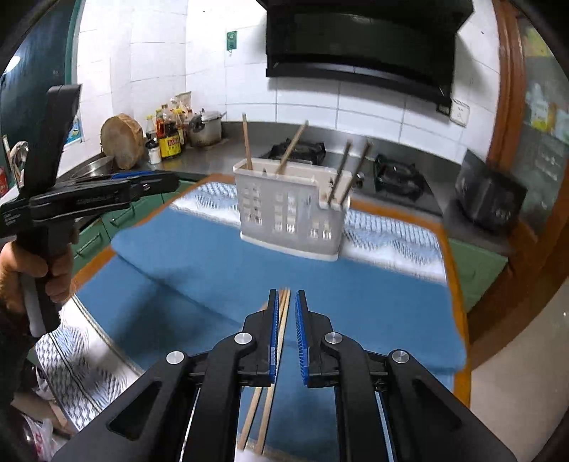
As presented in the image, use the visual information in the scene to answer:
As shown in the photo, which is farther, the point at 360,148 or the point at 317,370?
the point at 360,148

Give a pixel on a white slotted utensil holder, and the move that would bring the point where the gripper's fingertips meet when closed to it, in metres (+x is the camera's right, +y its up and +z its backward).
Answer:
(290, 213), offset (0.010, 0.083, -0.219)

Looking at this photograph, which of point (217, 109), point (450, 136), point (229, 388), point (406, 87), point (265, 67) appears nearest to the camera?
point (229, 388)

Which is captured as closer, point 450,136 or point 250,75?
point 450,136

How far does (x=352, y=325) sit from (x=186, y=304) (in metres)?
0.25

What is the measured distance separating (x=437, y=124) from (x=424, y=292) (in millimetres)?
931

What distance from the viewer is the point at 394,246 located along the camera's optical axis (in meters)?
0.41

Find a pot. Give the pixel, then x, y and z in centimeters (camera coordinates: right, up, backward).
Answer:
(206, 128), at (-41.0, 60.5, -100.4)

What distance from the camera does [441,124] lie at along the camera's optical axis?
0.74 m

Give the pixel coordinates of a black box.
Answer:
(490, 193)

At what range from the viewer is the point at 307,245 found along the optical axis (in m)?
0.38

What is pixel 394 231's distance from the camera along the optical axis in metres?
0.45

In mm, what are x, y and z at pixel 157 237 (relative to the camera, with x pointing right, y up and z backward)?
(-274, 9, -418)

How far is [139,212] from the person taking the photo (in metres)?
0.83

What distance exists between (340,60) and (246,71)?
51.7 centimetres

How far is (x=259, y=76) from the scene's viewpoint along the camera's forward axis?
3.025 feet

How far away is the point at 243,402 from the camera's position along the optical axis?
0.20m

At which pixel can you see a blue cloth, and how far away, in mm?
(355,295), 323 mm

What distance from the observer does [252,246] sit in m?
0.41

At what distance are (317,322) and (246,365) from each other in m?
0.04

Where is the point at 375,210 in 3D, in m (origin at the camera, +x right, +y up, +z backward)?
(0.247, 0.084, -0.553)

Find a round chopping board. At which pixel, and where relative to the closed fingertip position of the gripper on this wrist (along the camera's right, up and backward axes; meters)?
[122,140], offset (-0.793, 0.535, -0.648)
